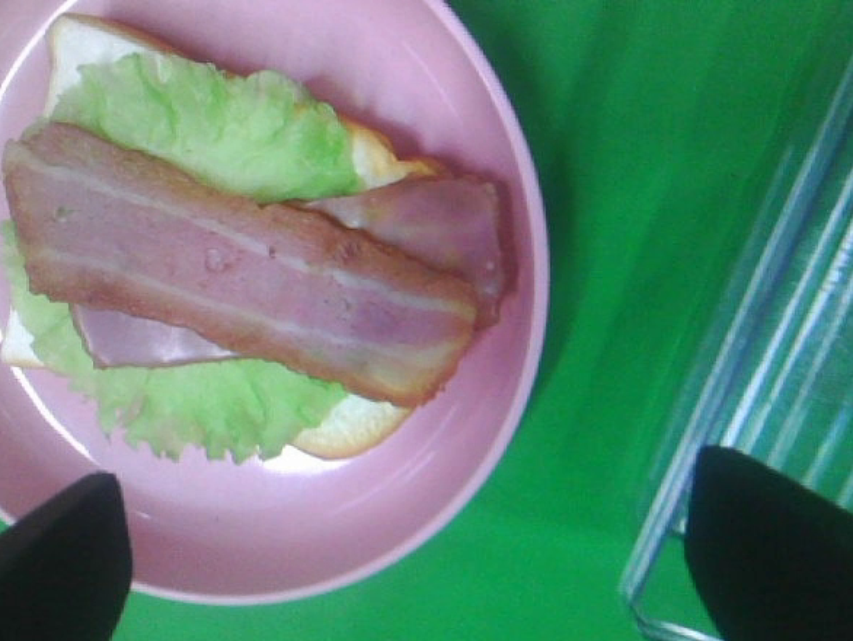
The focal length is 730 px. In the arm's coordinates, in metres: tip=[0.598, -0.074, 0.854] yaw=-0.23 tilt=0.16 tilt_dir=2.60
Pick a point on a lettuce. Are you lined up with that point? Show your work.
Lettuce: at (255, 137)
Going straight down, the gripper lands at: (432, 348)
Error right in the image ≈ -0.050 m
Error up in the image ≈ 0.054 m
Image right, in the arm's axes = (cos(yaw), sin(yaw)) = (cos(-0.23), sin(-0.23)) = (0.974, -0.228)
Image up, in the arm's axes = (-sin(yaw), cos(yaw)) = (0.228, 0.974)
Move = error right * image right + error up * image up = -0.050 * (0.974, -0.228) + 0.054 * (0.228, 0.974) = (-0.036, 0.064) m
New position = tip + move = (0.598, -0.074) + (-0.036, 0.064) = (0.562, -0.010) m
Distance to move = sqrt((-0.036)^2 + 0.064^2) = 0.073 m
Lined up (within 0.02 m)? 0.073 >= 0.02, so no
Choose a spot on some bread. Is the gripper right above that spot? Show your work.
Bread: at (358, 423)
Going straight down, the gripper lands at: (432, 348)
Error right in the image ≈ -0.022 m
Error up in the image ≈ -0.026 m
Image right, in the arm's axes = (cos(yaw), sin(yaw)) = (cos(-0.23), sin(-0.23)) = (0.974, -0.228)
Image up, in the arm's axes = (-sin(yaw), cos(yaw)) = (0.228, 0.974)
Move = error right * image right + error up * image up = -0.022 * (0.974, -0.228) + (-0.026) * (0.228, 0.974) = (-0.027, -0.020) m
New position = tip + move = (0.598, -0.074) + (-0.027, -0.020) = (0.571, -0.094) m
Distance to move = sqrt((-0.027)^2 + (-0.020)^2) = 0.034 m
Lined up (within 0.02 m)? 0.034 >= 0.02, so no
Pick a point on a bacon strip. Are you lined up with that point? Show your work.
Bacon strip: at (123, 233)
Going straight down, the gripper lands at: (432, 348)
Error right in the image ≈ -0.085 m
Error up in the image ≈ 0.028 m
Image right, in the arm's axes = (cos(yaw), sin(yaw)) = (cos(-0.23), sin(-0.23)) = (0.974, -0.228)
Image up, in the arm's axes = (-sin(yaw), cos(yaw)) = (0.228, 0.974)
Move = error right * image right + error up * image up = -0.085 * (0.974, -0.228) + 0.028 * (0.228, 0.974) = (-0.076, 0.047) m
New position = tip + move = (0.598, -0.074) + (-0.076, 0.047) = (0.522, -0.027) m
Distance to move = sqrt((-0.076)^2 + 0.047^2) = 0.089 m
Lined up (within 0.02 m)? 0.089 >= 0.02, so no
